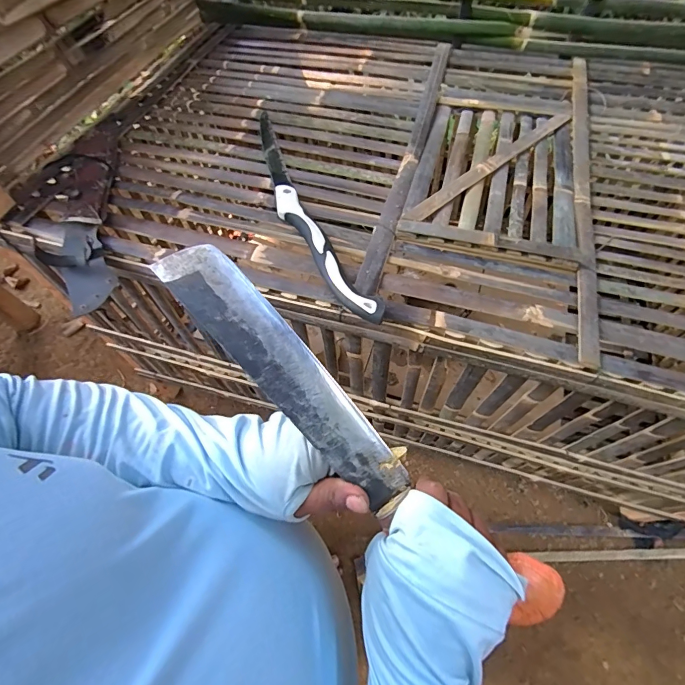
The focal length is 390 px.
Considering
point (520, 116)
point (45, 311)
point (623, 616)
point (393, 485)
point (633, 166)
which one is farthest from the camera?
point (45, 311)

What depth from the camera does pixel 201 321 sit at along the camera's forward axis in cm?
28.4

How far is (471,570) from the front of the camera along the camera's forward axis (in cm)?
26.6

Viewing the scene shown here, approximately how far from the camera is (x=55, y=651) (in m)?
0.162

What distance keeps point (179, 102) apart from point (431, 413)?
932mm

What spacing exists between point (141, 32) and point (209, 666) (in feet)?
4.135

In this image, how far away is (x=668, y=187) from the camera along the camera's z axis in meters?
0.701

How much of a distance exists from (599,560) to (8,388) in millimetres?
1472

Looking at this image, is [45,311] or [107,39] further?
[45,311]

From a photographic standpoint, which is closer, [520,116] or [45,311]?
[520,116]

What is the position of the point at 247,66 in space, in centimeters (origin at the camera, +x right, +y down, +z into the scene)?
(-24.1, -70.9, 96.2)

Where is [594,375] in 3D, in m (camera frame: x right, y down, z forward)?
(0.355, 0.044, 0.550)

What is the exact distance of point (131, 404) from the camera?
347mm

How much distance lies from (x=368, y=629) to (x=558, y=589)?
0.493ft

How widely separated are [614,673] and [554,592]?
1169 millimetres

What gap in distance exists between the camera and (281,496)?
0.994 ft

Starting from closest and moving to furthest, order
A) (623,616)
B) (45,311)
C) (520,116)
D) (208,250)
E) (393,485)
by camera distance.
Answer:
(208,250)
(393,485)
(520,116)
(623,616)
(45,311)

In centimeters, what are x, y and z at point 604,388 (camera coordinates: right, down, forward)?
(37.7, 6.5, 56.2)

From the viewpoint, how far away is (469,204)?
674 millimetres

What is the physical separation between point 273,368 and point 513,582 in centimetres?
22.2

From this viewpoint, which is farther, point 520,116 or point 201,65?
point 201,65

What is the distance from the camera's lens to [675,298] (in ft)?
1.961

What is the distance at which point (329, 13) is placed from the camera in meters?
0.955
